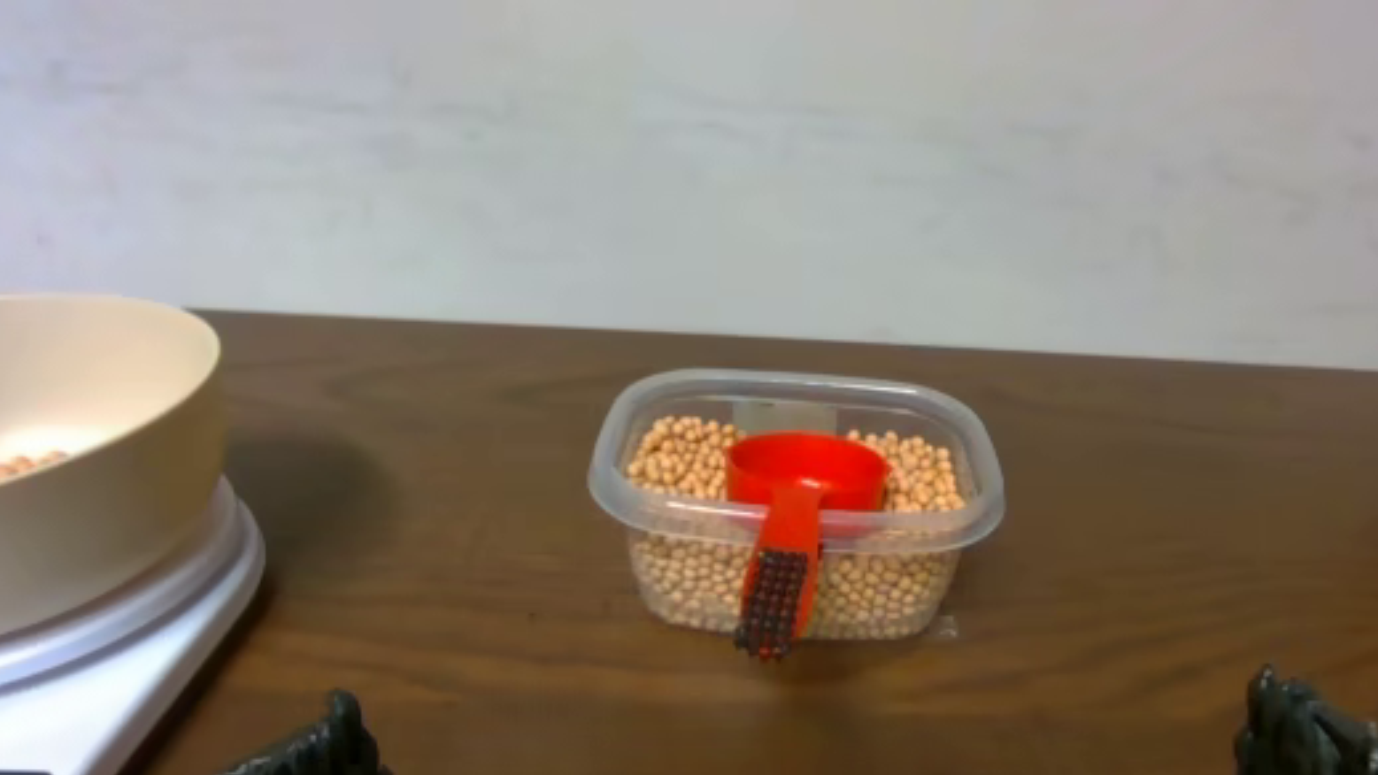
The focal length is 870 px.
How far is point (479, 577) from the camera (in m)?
0.376
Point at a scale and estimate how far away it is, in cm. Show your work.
Position in the image: (67, 686)
Edge pixels: (13, 633), (144, 737)
Size in the image = sqrt((144 - 13)^2 + (737 - 633)^2) = 167 px
Actual size ≈ 5.0 cm
Depth = focal length * actual size / size in the image = 870 * 5.0 / 167 = 26.0 cm
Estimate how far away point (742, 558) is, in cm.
31.5
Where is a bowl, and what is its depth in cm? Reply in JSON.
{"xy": [86, 370], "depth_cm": 34.8}
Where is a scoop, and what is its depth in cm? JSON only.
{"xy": [781, 463], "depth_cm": 35.7}
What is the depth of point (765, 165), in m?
0.559
